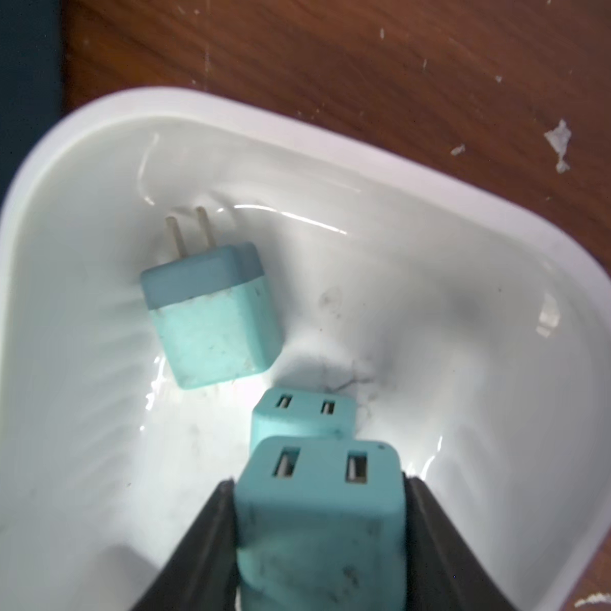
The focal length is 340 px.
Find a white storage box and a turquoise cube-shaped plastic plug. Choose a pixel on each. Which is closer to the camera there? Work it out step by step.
White storage box: at (448, 310), depth ≈ 13.9 cm
Turquoise cube-shaped plastic plug: at (319, 499), depth ≈ 7.4 cm
Compare the depths: 7.4 < 13.9
Closer to the camera: turquoise cube-shaped plastic plug
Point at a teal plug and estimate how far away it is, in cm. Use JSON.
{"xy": [207, 294], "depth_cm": 12.5}
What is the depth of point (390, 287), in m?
0.14
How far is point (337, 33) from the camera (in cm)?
12.6
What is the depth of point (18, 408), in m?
0.11
